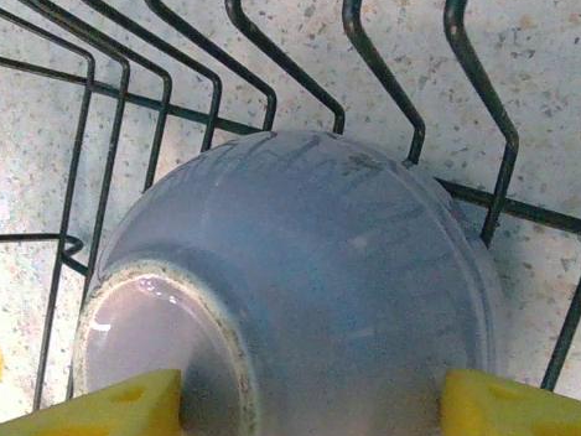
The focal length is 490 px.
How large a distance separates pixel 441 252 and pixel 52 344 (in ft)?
0.804

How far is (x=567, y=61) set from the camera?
13.6 centimetres

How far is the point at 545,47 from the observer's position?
0.139 meters

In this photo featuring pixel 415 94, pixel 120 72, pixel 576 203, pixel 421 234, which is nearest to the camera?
pixel 421 234

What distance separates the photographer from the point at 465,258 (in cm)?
10.7

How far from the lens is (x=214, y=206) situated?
0.096 meters

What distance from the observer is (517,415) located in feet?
0.227

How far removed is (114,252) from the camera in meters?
0.108

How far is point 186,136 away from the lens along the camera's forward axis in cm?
21.7

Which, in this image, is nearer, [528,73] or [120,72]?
[528,73]

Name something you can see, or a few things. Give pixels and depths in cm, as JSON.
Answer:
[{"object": "lavender bowl", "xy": [307, 273], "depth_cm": 8.6}]

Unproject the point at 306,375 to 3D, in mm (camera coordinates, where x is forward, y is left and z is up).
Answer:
(82, -3, -27)

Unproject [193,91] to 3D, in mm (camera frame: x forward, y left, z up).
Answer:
(214, 42, 56)

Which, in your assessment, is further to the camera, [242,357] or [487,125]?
[487,125]

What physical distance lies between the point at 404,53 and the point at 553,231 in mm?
75

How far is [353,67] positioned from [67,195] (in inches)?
6.60

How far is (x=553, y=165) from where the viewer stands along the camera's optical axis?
5.48 inches

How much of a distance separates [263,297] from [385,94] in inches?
4.22
